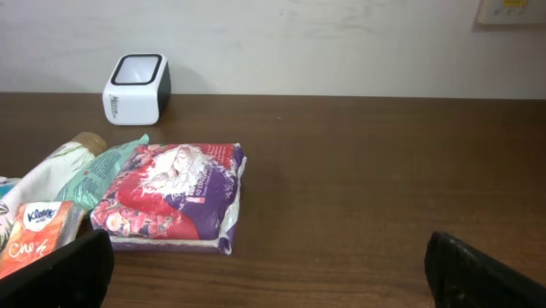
Operator: If the image were mirrored left to right before planning, on which side, right or left, would the mint-green packet at (86, 188) appear?
Robot: right
Operator: Swinging the camera right or left would put the mint-green packet at (86, 188) farther from the centre of view. Which is it?
Robot: right
